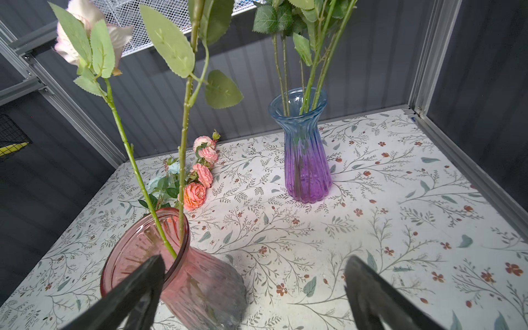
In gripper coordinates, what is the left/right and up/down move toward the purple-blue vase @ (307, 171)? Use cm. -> right 10.9, then down 9.5
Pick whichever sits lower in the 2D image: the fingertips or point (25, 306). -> point (25, 306)
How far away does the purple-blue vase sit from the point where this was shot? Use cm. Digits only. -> 36.7
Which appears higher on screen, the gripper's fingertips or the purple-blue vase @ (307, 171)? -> the purple-blue vase @ (307, 171)
